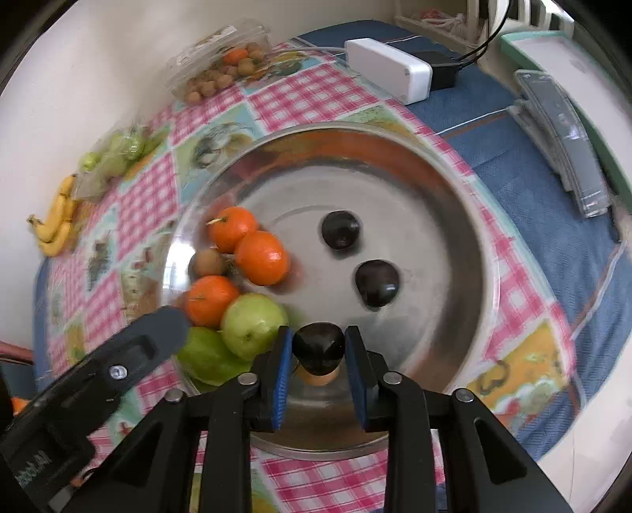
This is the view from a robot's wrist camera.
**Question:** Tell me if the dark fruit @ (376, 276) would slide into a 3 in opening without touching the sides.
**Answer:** Yes

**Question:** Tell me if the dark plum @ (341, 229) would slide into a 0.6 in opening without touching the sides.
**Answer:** No

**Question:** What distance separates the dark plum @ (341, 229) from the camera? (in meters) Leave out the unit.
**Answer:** 0.153

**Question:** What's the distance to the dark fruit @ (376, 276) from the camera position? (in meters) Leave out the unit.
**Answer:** 0.138

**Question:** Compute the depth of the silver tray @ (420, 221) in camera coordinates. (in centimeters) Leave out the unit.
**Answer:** 15.8

